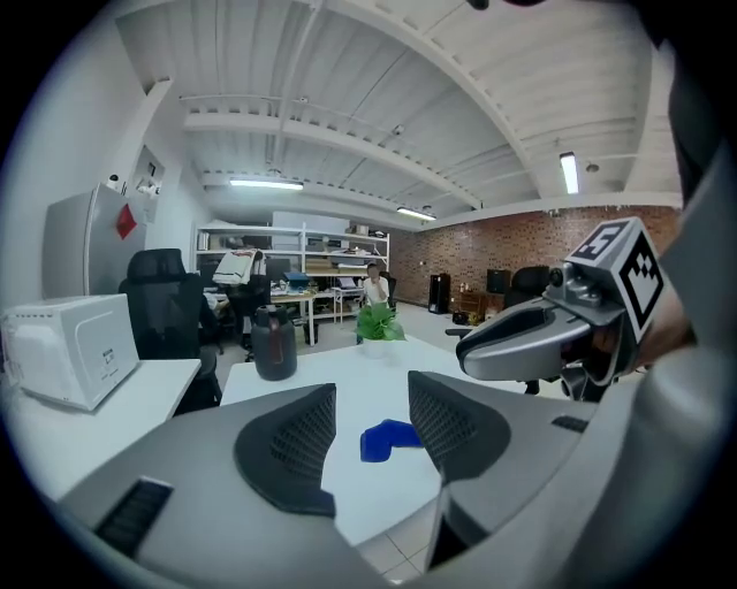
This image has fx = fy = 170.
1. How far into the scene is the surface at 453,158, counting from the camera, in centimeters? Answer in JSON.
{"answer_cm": 212.7}
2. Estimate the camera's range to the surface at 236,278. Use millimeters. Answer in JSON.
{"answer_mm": 1072}
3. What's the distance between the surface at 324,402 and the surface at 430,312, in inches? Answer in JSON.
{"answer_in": 192.6}
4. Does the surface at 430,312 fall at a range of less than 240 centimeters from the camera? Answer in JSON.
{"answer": false}
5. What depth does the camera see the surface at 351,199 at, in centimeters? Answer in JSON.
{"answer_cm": 355.4}
